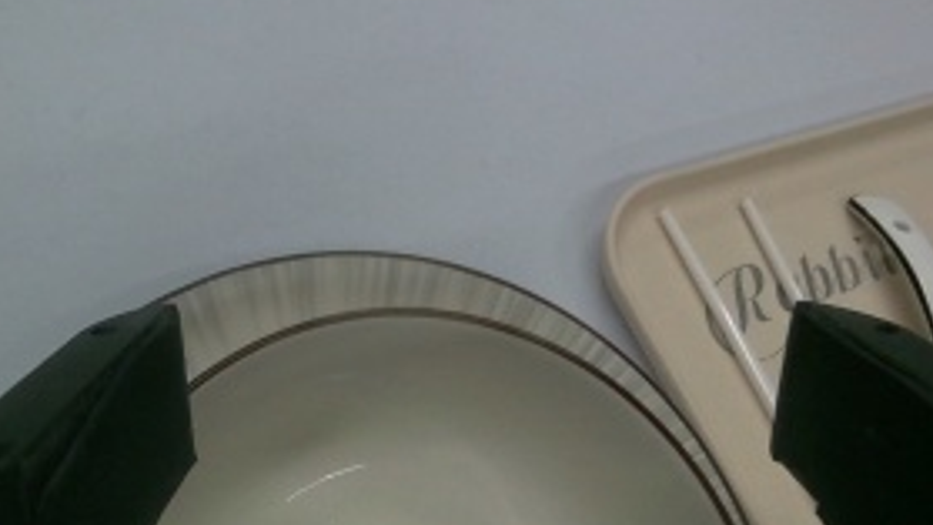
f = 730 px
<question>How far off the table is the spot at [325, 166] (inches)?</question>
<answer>0.0 inches</answer>
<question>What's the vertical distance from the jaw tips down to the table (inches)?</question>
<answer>3.7 inches</answer>
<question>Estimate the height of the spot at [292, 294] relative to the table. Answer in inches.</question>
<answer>1.0 inches</answer>
